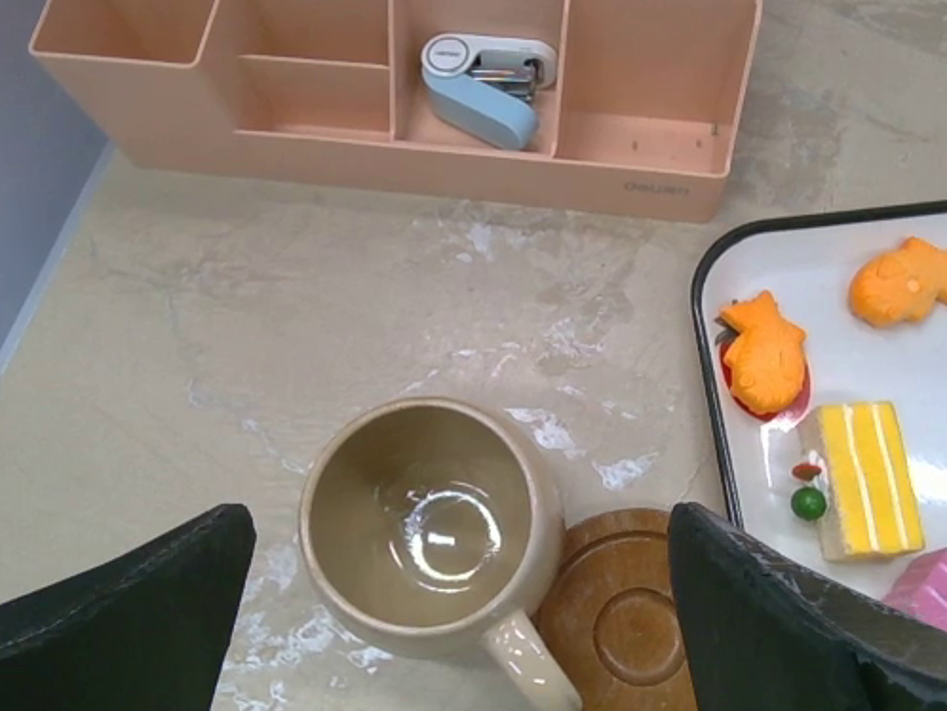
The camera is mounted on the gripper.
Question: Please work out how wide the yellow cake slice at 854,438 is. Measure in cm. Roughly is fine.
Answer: 4 cm

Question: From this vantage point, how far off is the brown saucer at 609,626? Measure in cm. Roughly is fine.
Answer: 32 cm

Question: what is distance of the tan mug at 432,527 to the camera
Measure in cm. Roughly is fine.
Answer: 33 cm

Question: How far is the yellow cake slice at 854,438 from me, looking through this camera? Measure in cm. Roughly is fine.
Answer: 31 cm

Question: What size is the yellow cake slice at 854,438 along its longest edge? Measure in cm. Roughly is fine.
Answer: 6 cm

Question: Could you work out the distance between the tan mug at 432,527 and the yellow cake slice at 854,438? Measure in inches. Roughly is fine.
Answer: 7 in

